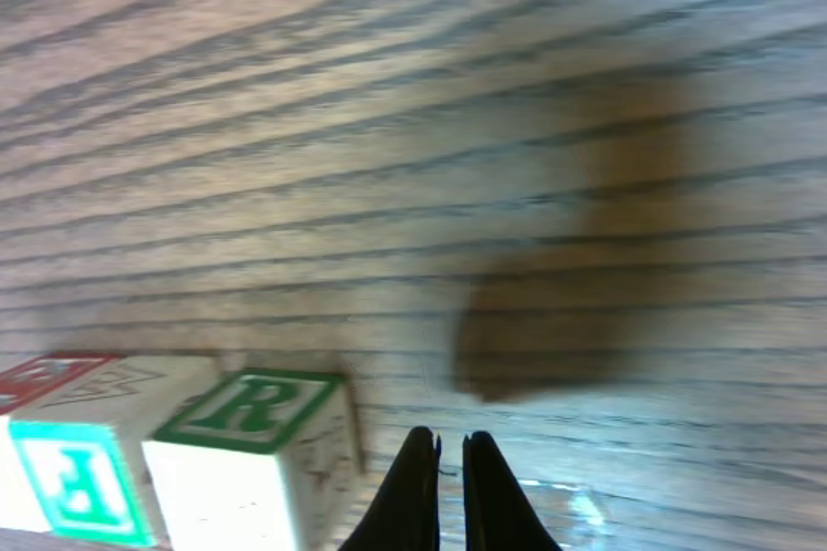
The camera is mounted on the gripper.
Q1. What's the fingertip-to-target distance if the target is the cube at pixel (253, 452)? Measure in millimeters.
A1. The cube at pixel (253, 452) is 40 millimeters away.

